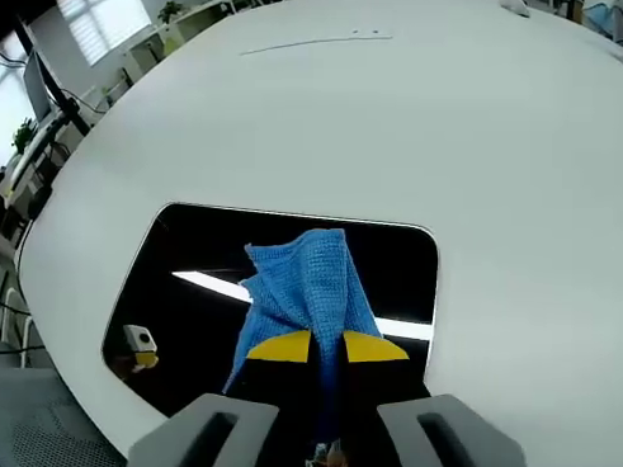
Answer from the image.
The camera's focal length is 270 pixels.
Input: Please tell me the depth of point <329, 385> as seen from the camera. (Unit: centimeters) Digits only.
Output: 9
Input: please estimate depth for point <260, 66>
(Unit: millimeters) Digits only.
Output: 352
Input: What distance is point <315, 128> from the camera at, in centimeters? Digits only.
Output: 23
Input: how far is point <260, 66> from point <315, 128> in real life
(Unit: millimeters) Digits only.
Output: 219
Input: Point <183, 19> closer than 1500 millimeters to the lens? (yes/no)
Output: No
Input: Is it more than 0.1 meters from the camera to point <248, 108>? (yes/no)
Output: Yes
